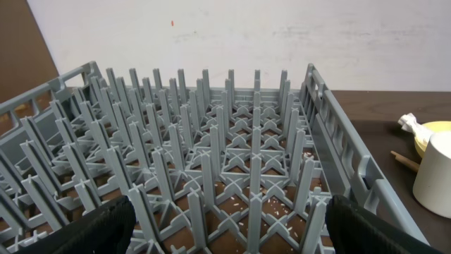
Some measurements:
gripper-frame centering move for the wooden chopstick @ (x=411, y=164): right by 0.27m; down by 0.13m
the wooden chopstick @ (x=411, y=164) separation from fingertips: 0.37m
